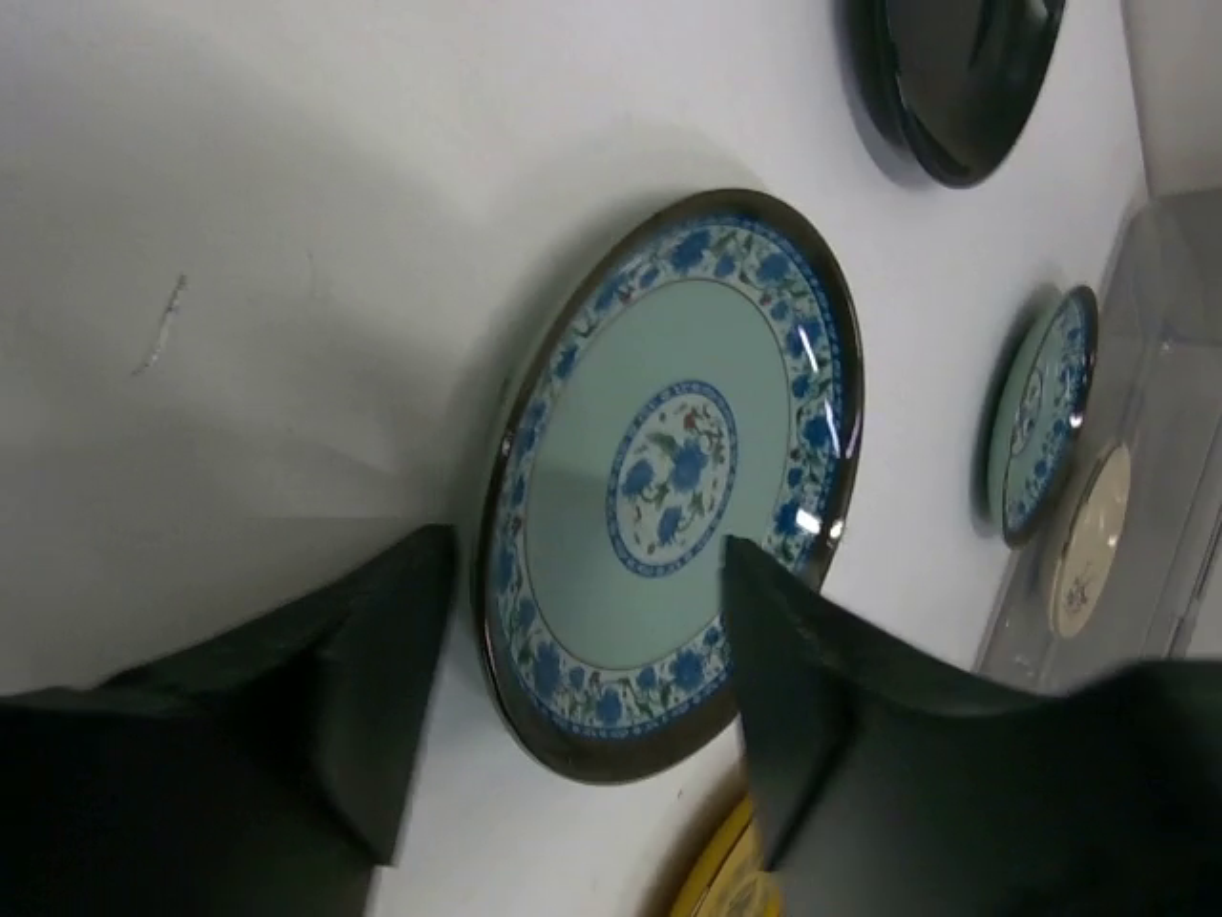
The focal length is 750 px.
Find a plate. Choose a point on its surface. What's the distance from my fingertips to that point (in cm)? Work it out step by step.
Where the fingertips would meet: at (580, 549), depth: about 14.9 cm
Plate: at (684, 415), depth: about 19.3 cm
Ahead = object depth - fingertip depth = 19.3 - 14.9 = 4.4 cm
Right of the fingertips: about 2.5 cm
Down from the fingertips: about -2.9 cm
Distance = sqrt(ahead^2 + right^2 + down^2) = sqrt(4.4^2 + 2.5^2 + (-2.9)^2) = 5.8 cm
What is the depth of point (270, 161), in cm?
11.0
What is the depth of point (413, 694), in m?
0.12
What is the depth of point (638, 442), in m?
0.18
